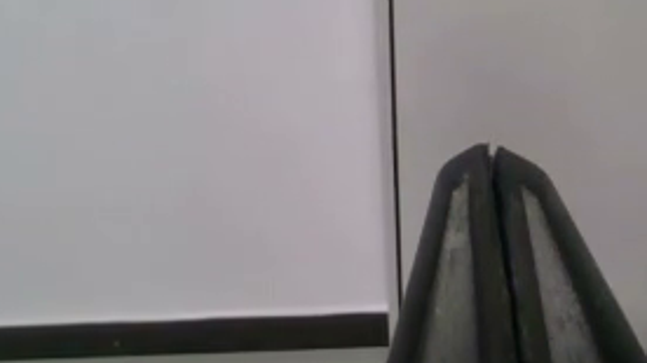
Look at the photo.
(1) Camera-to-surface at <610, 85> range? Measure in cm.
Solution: 53.1 cm.
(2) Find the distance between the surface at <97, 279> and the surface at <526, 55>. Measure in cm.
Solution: 76.9 cm.
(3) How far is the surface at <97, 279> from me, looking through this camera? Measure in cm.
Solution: 110.3 cm.
